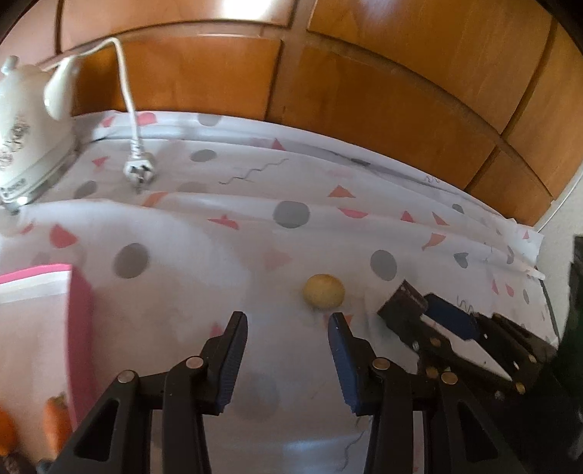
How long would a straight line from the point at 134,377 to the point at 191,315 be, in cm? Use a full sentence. A string stretched from the point at 134,377 to the point at 191,315 would measure 7.7 centimeters.
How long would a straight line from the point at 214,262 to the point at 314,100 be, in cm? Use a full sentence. A string stretched from the point at 214,262 to the point at 314,100 would measure 24.4 centimeters.
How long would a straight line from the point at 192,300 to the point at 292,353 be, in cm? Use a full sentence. A string stretched from the point at 192,300 to the point at 292,353 would measure 7.4 centimeters.
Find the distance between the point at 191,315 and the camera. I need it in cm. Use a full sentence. The point at 191,315 appears at a camera distance of 13.5 centimeters.
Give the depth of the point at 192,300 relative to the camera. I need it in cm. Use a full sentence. In camera coordinates, the point at 192,300 has a depth of 14.1 centimeters.
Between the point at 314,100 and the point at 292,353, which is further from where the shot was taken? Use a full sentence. Depth comparison of the point at 292,353 and the point at 314,100: the farther is the point at 314,100.
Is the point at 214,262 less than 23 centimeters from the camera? Yes
